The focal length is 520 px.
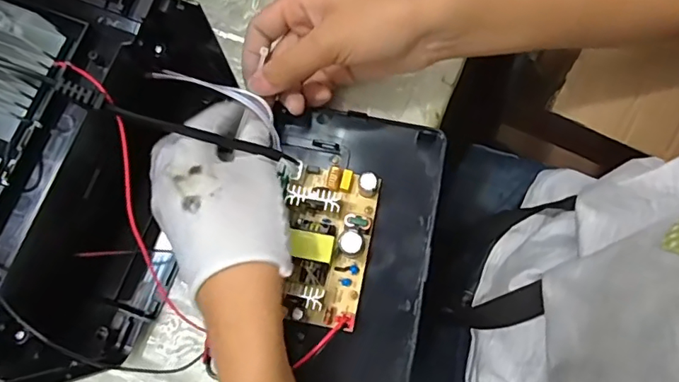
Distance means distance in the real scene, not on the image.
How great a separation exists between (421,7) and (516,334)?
0.890 feet

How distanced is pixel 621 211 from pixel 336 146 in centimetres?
20.9

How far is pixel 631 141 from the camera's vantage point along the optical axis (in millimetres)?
451

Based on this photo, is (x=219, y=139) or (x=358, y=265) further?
(x=358, y=265)

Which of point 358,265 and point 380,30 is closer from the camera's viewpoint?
point 380,30

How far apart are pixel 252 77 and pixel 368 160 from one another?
0.10m

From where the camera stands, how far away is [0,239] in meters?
0.27

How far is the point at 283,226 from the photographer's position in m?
0.28

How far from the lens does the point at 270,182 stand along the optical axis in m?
0.30

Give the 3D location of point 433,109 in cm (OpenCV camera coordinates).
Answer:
(6.9, -6.0, 38.3)

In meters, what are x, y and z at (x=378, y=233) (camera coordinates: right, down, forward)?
(0.026, 0.028, 0.352)

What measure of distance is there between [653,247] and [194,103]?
0.29 meters

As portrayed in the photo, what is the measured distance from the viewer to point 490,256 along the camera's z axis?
0.51 meters

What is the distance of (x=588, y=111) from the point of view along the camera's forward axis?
1.493ft

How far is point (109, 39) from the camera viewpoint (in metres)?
0.29

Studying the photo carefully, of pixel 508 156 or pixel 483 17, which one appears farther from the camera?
pixel 508 156

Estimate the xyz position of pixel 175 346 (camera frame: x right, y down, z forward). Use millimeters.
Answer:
(-109, 103, 352)

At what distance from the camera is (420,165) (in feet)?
1.19

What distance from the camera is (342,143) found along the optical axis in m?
0.36

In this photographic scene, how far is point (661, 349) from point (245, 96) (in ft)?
0.90

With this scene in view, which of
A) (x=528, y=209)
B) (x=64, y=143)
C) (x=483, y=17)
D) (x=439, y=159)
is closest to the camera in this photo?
(x=64, y=143)

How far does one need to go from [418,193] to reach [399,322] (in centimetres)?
8.7

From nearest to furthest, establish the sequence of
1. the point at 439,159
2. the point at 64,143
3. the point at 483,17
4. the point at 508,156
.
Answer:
the point at 64,143, the point at 483,17, the point at 439,159, the point at 508,156
